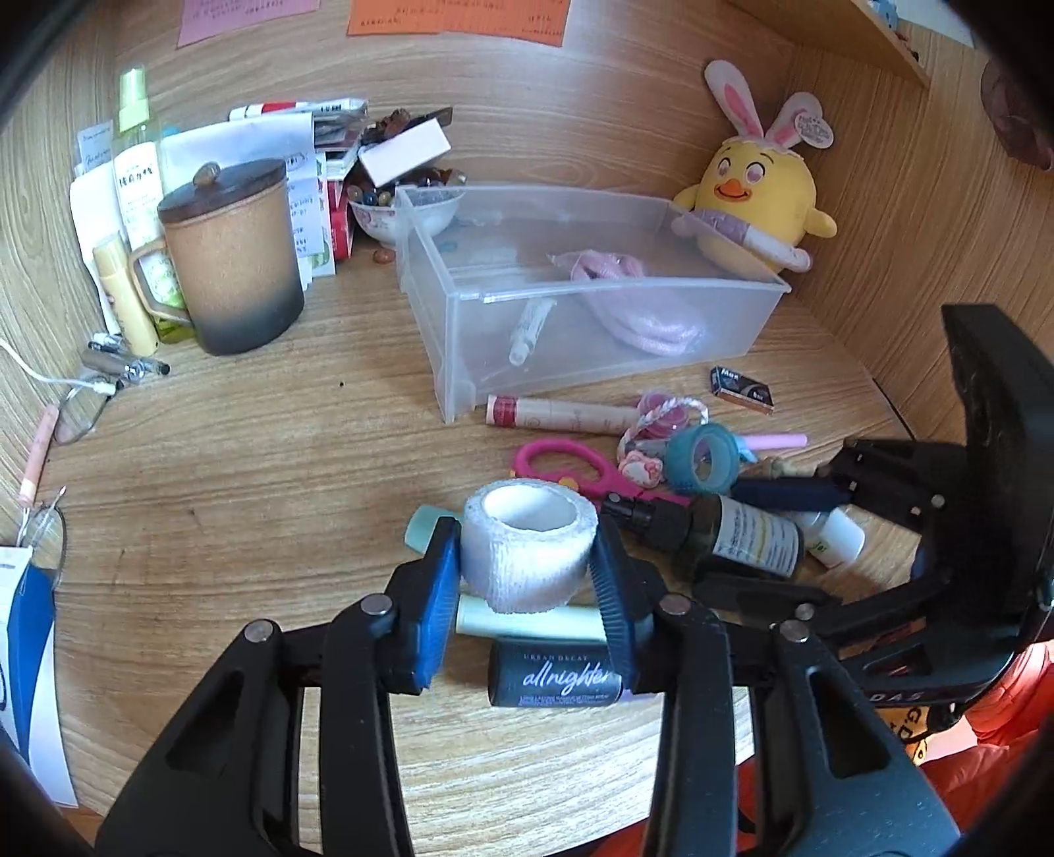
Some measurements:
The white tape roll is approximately four centimetres in width.
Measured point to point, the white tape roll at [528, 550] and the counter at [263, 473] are fifteen centimetres apart.
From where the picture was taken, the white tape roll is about ten centimetres away.
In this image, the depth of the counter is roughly seventeen centimetres.
